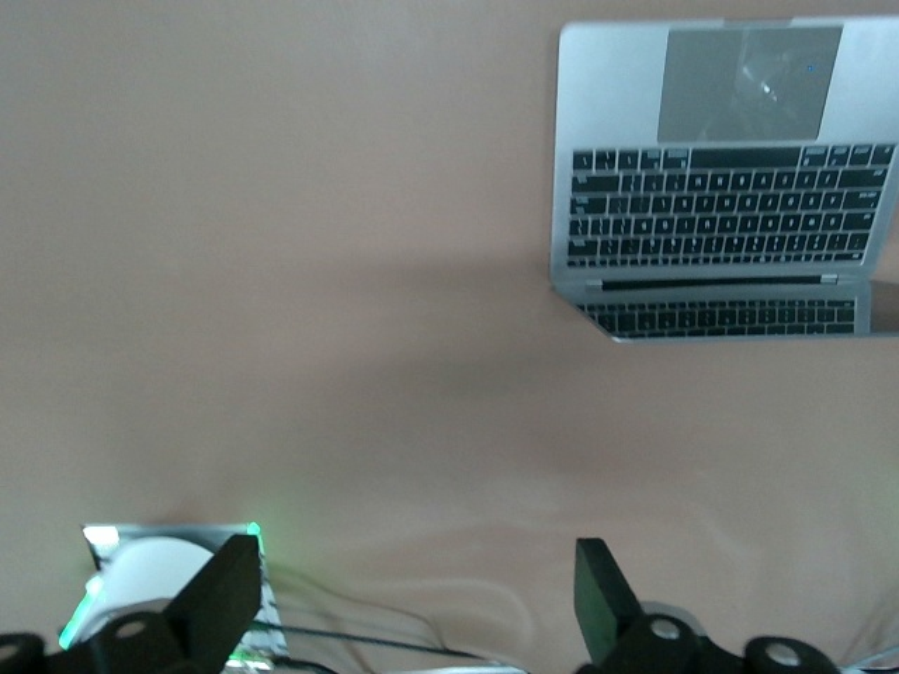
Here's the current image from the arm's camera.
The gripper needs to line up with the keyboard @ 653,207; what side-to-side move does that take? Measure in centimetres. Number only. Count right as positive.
18.3
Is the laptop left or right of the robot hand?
right
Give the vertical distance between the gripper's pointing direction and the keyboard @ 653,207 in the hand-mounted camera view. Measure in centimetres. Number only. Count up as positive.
15.3
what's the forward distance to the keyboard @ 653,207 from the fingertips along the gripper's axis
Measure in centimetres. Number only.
32.0
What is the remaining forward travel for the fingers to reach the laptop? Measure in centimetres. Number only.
31.8
